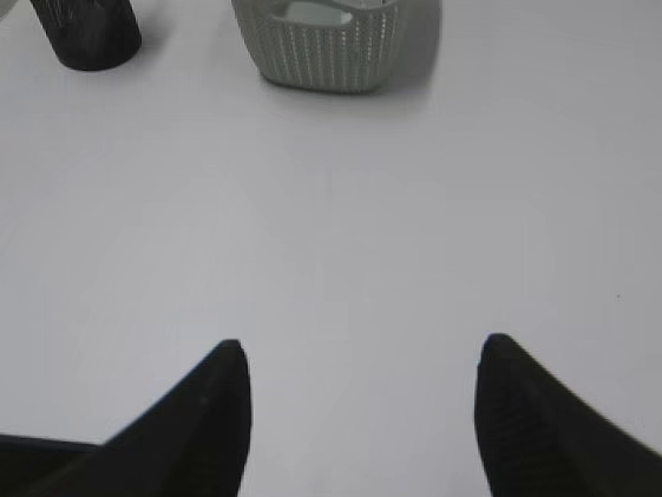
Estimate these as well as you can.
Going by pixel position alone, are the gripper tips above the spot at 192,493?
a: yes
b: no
a: yes
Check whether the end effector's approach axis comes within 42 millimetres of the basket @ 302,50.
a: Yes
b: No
b: No
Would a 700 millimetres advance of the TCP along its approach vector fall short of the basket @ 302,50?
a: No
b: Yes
a: No
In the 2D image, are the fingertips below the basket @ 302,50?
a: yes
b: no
a: yes
